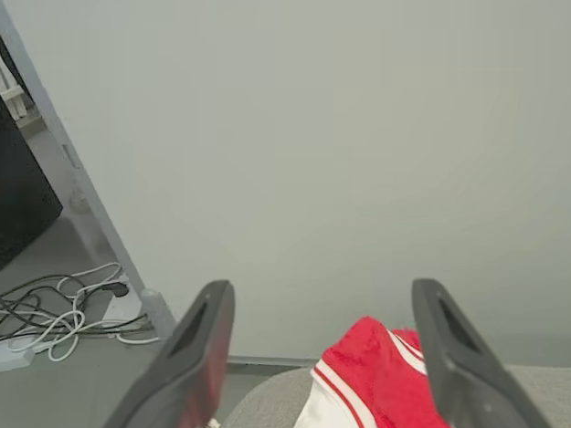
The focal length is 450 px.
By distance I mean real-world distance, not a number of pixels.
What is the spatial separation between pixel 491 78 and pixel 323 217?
25.5cm

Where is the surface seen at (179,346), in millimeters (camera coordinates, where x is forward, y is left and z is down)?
(85, 19, 25)

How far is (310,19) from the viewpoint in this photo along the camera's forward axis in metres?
0.455

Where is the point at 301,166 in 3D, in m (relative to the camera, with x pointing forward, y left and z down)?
(0.549, -0.020, -0.055)

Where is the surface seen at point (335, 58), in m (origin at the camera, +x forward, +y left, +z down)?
(0.469, -0.052, -0.158)

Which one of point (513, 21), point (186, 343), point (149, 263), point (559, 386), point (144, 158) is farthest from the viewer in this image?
point (149, 263)

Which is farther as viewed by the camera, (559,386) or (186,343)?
(559,386)

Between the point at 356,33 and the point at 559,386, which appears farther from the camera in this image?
the point at 356,33

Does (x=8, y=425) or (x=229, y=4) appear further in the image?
(x=8, y=425)

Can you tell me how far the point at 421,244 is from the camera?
562mm

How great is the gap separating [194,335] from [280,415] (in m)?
0.318

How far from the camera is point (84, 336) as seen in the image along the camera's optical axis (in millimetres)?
1106

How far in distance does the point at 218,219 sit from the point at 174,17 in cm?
25.6

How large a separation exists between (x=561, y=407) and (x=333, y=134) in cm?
34.5

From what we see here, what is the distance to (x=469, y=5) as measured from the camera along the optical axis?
409 mm

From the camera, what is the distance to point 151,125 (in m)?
0.575

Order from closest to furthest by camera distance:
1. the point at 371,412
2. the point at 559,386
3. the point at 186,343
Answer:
the point at 186,343 < the point at 371,412 < the point at 559,386

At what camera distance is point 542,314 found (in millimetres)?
567

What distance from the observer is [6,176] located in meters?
1.358

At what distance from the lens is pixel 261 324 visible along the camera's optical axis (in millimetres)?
723

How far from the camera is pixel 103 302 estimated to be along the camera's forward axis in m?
1.181

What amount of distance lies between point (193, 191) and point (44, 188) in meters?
1.151

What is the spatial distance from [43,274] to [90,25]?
1.022 meters
